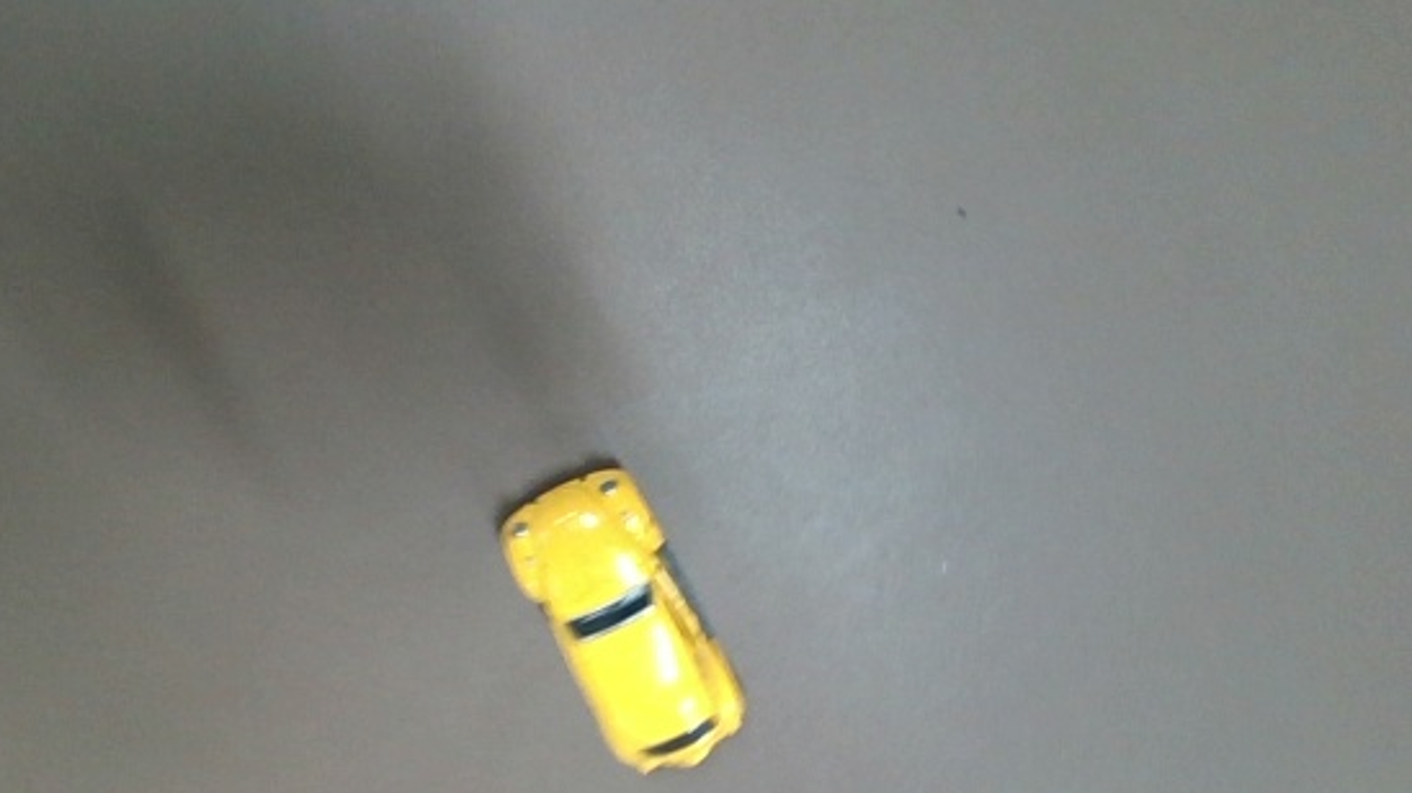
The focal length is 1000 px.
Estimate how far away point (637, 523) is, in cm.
29.9
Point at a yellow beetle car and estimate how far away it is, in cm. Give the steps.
Position in the image: (588, 554)
Edge pixels: (551, 488), (702, 758)
Apparent size = √((702 - 551)² + (758 - 488)²) = 309 px
Physical size ≈ 9.9 cm
Distance from the camera = focal length · physical size / apparent size = 1000 · 9.9 / 309 = 32.0 cm
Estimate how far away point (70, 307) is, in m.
0.284
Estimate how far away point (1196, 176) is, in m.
0.302
